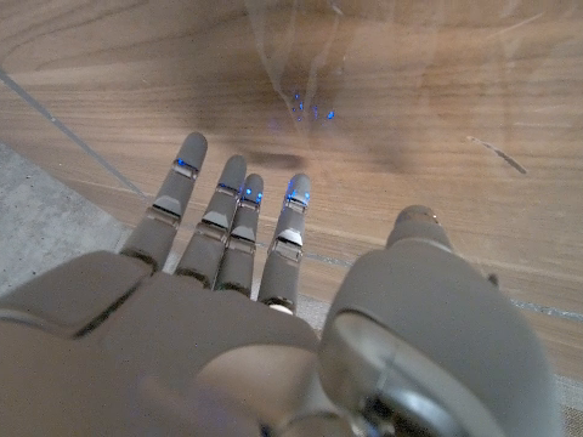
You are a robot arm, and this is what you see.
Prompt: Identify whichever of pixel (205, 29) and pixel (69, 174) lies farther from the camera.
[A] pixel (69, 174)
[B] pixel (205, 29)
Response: A

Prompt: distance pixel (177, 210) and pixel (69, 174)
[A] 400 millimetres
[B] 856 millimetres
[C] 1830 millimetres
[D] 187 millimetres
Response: A

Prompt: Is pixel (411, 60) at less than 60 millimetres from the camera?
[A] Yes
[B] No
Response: B

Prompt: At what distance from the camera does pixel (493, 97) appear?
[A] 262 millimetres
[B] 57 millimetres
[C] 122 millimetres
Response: C

